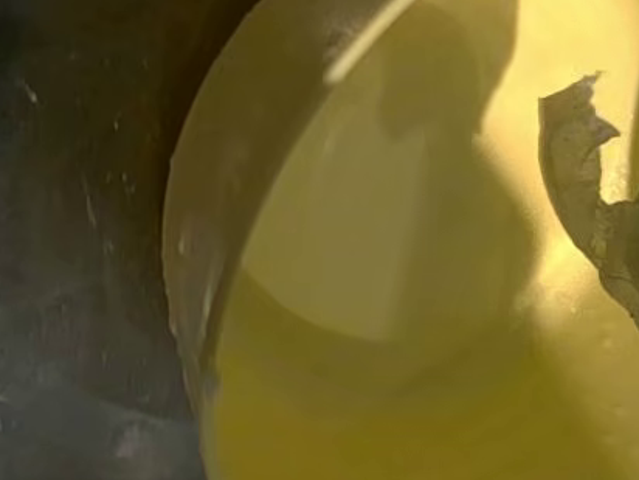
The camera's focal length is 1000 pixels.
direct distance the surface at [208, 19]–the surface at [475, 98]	5.3cm
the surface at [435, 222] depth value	19.3cm
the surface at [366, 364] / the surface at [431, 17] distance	6.7cm
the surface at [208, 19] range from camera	16.0cm
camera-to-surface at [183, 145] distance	15.8cm
